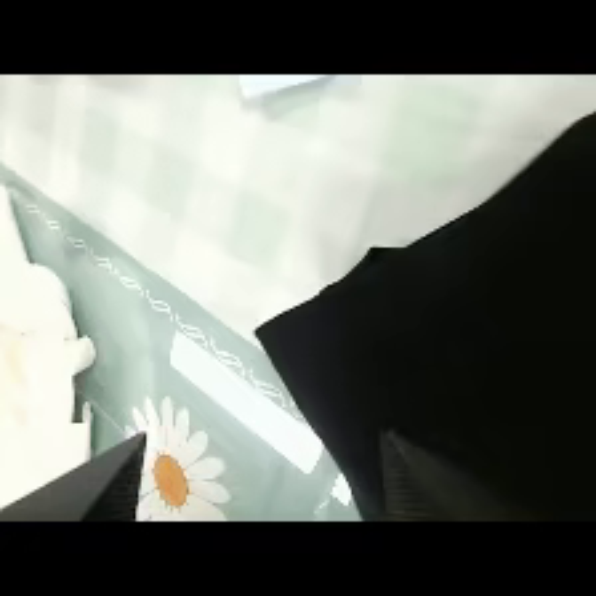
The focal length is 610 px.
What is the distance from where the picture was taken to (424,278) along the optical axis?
27.0 cm

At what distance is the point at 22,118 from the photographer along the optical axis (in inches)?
19.21

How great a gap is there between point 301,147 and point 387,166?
0.051 meters

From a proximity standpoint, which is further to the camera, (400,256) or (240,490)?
(240,490)

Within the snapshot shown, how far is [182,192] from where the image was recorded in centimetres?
37.1

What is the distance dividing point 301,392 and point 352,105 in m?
0.148

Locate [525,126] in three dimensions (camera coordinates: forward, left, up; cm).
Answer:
(22.6, -9.9, 7.6)

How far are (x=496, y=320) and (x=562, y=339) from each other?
2.6cm

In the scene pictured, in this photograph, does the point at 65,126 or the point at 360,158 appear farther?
the point at 65,126

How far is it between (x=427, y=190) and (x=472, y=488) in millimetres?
147

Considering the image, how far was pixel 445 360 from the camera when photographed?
0.889 feet

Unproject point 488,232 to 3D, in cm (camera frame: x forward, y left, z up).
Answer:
(24.7, -9.3, 4.0)

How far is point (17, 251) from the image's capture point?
0.510 meters

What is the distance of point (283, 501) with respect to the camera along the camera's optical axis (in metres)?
0.360

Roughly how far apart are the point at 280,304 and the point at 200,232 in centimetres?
7.3

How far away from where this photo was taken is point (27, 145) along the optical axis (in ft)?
1.603

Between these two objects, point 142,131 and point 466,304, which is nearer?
point 466,304

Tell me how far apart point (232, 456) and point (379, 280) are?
15.9 cm

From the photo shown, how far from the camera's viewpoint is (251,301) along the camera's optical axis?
0.347 meters

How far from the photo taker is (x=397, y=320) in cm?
28.3

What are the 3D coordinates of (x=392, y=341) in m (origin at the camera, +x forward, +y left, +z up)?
(0.288, -0.063, -0.005)
